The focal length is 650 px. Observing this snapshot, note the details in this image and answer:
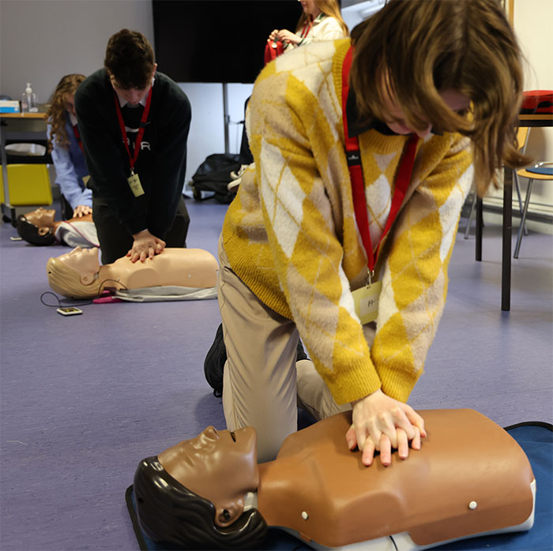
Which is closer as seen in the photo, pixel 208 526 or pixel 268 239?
pixel 208 526

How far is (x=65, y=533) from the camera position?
1158 millimetres

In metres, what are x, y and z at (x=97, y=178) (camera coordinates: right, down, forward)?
(-0.74, -0.40, 2.68)

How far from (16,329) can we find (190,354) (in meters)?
0.75

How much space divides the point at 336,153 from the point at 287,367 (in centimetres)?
54

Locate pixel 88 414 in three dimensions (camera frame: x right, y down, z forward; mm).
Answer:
(-483, 356, 1665)

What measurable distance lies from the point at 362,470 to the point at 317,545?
14 centimetres

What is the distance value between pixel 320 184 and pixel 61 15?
646 cm

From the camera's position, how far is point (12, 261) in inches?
147

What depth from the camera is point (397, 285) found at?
45.4 inches

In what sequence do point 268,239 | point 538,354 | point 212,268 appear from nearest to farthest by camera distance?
point 268,239, point 538,354, point 212,268

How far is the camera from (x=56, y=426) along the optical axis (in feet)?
5.23

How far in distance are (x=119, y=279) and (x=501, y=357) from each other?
5.25 feet

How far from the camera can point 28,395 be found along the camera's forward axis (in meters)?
1.79

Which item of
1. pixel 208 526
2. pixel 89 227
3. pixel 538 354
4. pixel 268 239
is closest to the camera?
pixel 208 526

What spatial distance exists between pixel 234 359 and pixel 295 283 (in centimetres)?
38

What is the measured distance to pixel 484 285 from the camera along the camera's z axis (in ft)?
9.61

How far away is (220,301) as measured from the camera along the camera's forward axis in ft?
4.86

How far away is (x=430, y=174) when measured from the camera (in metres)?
1.14

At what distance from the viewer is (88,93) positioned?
254 cm

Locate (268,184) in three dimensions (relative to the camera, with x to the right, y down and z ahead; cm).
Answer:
(-1, -15, 106)

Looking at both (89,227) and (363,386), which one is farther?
(89,227)

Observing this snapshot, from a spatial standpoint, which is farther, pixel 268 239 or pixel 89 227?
pixel 89 227
